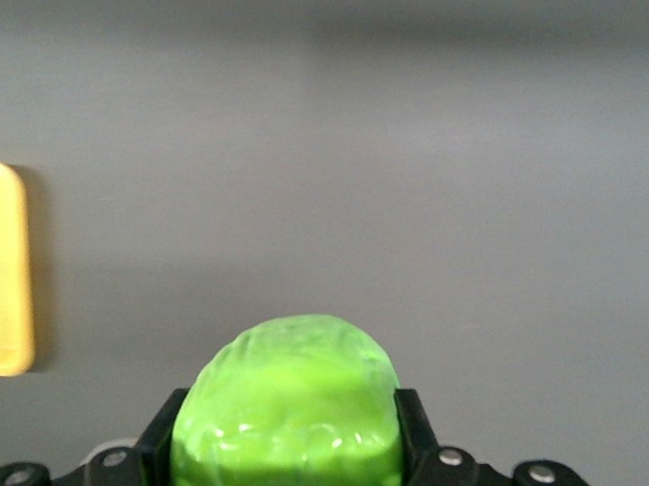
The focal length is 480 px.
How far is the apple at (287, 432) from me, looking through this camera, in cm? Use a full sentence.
The distance between the lens and the apple at (287, 432) is 10.6 cm.

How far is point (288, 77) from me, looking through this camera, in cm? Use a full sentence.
The distance between the lens and point (288, 77) is 51.6 cm.

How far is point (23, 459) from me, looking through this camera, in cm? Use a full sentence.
The distance between the lens and point (23, 459) is 61.5 cm.

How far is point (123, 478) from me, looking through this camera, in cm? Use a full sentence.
The distance between the lens and point (123, 478) is 10.3 cm.

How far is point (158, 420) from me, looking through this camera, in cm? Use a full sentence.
The distance between the lens and point (158, 420) is 13.1 cm.

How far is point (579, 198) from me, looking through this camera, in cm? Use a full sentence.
The distance between the lens and point (579, 198) is 52.7 cm.

